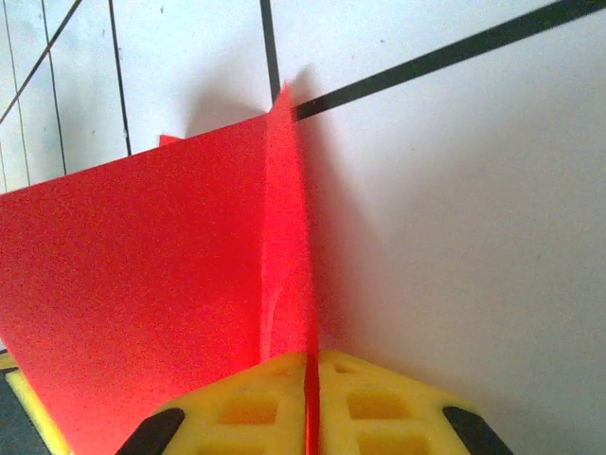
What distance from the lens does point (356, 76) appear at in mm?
87

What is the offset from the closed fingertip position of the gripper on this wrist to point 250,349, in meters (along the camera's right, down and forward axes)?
(-0.017, -0.002, 0.011)

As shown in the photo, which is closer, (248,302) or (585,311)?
(585,311)

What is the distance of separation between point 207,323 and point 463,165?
0.242 ft

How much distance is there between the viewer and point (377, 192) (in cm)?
8.6

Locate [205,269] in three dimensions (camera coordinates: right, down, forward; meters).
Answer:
(-0.026, 0.010, 0.099)

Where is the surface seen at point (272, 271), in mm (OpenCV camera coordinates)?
(-8, 11, 99)

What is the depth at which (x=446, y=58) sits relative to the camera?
7.2 centimetres

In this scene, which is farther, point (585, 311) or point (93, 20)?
point (93, 20)

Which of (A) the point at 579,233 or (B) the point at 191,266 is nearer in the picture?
(A) the point at 579,233

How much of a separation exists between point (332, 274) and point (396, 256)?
0.019m

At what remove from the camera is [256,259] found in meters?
0.101

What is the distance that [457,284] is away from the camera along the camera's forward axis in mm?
76

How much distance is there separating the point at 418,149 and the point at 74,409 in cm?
11.1

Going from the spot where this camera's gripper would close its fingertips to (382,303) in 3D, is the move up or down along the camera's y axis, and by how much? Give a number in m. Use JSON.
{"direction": "up", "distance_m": 0.017}

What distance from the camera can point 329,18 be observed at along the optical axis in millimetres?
90

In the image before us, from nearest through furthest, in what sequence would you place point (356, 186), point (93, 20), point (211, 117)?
point (356, 186)
point (211, 117)
point (93, 20)

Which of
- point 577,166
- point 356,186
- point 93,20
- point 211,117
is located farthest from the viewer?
point 93,20

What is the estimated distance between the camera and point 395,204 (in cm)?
8.3

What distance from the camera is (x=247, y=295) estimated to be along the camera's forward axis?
0.332 ft

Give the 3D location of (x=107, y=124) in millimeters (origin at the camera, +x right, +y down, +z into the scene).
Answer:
(-98, -54, 187)

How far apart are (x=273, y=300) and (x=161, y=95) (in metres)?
0.099

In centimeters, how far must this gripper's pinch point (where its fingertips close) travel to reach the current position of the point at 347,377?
2.1

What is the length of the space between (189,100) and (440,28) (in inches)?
3.62

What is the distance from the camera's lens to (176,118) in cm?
14.2

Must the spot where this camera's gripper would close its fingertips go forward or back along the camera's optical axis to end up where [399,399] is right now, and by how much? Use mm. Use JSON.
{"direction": "back", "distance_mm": 24}

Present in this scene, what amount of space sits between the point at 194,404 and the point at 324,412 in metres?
0.023
